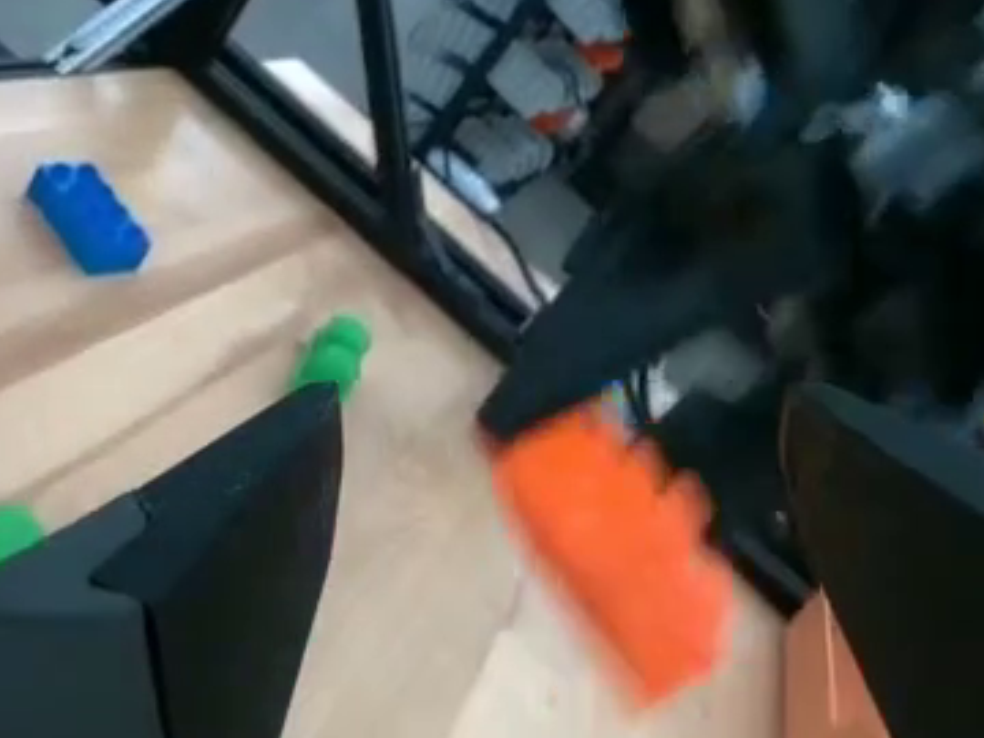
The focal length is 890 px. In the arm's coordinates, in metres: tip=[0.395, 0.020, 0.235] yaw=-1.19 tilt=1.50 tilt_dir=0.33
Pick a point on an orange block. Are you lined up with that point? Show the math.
Orange block: pixel (613, 517)
Where the gripper would land if lowered straight down: below the image
Gap right in the image ≈ 0.037 m
Gap up in the image ≈ 0.031 m
Image right, in the arm's axes = (cos(yaw), sin(yaw)) = (cos(-1.19), sin(-1.19)) = (0.372, -0.928)
Image up, in the arm's axes = (-sin(yaw), cos(yaw)) = (0.928, 0.372)
Move = gap right · image right + gap up · image up = 0.037 · (0.372, -0.928) + 0.031 · (0.928, 0.372) = (0.043, -0.023) m
Goal = tip + move = (0.395, 0.020) + (0.043, -0.023) = (0.438, -0.003) m
Length of the move = √(0.043² + (-0.023)²) = 0.049 m
Lined up (within 0.02 m)? 0.049 ≥ 0.02, so no
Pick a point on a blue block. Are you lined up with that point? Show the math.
Blue block: pixel (83, 214)
Where the gripper would land if lowered straight down: below the image
Gap right in the image ≈ -0.107 m
Gap up in the image ≈ 0.322 m
Image right, in the arm's axes = (cos(yaw), sin(yaw)) = (cos(-1.19), sin(-1.19)) = (0.372, -0.928)
Image up, in the arm's axes = (-sin(yaw), cos(yaw)) = (0.928, 0.372)
Move = gap right · image right + gap up · image up = -0.107 · (0.372, -0.928) + 0.322 · (0.928, 0.372) = (0.259, 0.219) m
Goal = tip + move = (0.395, 0.020) + (0.259, 0.219) = (0.654, 0.239) m
Length of the move = √(0.259² + 0.219²) = 0.339 m
Lined up (within 0.02 m)? 0.339 ≥ 0.02, so no
